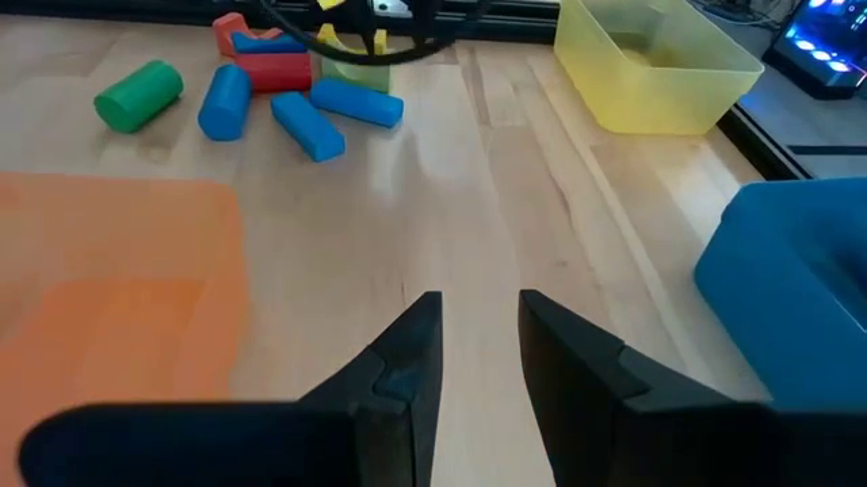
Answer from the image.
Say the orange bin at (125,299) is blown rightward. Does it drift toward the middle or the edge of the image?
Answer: the middle
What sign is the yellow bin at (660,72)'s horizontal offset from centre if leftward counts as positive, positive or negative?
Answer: negative
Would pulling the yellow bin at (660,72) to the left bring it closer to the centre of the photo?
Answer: yes
